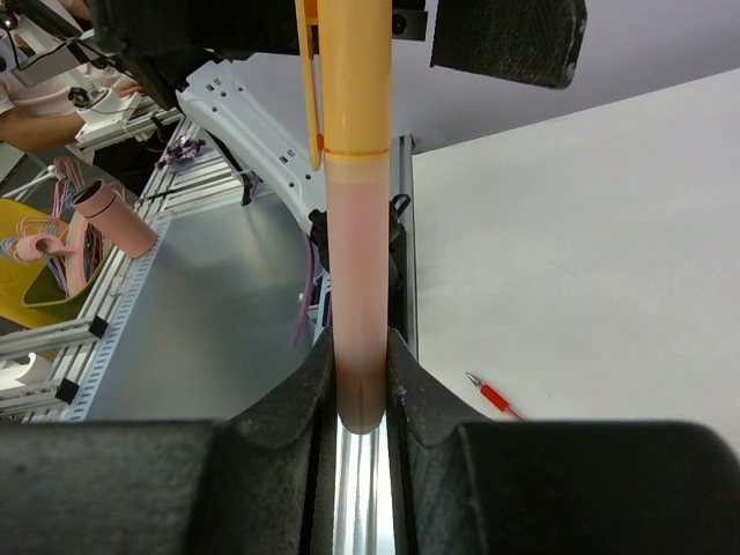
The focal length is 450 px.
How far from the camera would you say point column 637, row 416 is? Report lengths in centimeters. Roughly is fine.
Approximately 38 centimeters.
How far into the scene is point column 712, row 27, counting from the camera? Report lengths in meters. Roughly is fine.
Approximately 0.60 meters.
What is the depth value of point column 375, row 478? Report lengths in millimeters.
Its depth is about 428 millimeters.
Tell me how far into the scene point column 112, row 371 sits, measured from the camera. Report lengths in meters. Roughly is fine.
Roughly 0.65 meters.
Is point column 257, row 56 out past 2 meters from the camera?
No
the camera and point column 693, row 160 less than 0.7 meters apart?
Yes
